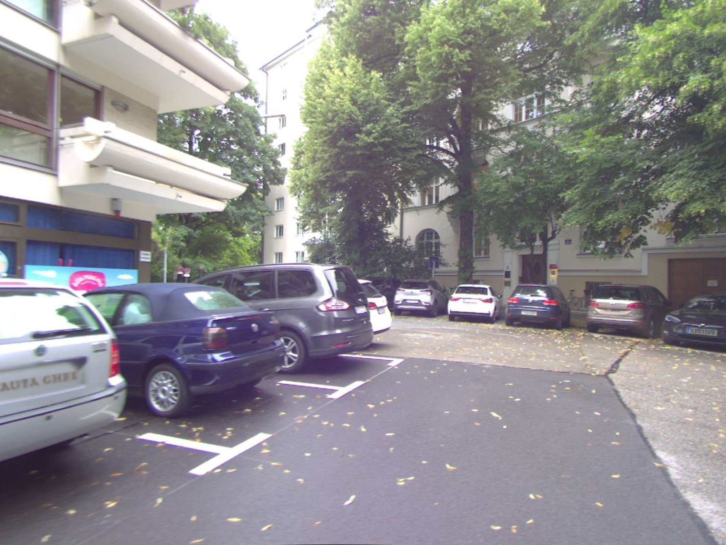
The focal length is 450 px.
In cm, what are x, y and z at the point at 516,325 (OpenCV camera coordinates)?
(488, 165, 1462)

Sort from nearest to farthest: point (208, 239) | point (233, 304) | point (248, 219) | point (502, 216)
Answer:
point (233, 304), point (502, 216), point (248, 219), point (208, 239)

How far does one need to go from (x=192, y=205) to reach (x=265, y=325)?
679 centimetres

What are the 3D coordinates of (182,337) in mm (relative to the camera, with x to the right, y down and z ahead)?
(-1918, 665, 4626)

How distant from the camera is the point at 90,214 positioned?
34.3 feet

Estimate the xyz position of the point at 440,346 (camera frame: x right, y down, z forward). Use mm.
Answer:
(1687, 1555, 9903)

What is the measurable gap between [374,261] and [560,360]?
58.9 ft

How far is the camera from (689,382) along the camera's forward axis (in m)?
6.85

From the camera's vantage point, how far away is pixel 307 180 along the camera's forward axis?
2174 cm

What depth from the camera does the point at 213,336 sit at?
15.2 ft

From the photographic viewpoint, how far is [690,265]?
68.5ft

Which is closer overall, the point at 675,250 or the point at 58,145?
the point at 58,145

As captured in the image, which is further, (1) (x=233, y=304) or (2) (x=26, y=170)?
(2) (x=26, y=170)

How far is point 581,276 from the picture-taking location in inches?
955

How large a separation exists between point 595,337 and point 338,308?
8246 mm

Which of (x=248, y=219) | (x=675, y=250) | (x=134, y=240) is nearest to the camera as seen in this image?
(x=134, y=240)

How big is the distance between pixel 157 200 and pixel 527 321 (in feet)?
42.1

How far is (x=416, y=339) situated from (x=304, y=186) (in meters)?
17.5

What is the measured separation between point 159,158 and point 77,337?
696cm

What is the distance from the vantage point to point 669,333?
11.6 meters

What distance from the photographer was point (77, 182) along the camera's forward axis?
28.1ft

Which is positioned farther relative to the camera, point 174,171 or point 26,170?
point 174,171

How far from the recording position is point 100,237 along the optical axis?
980 centimetres
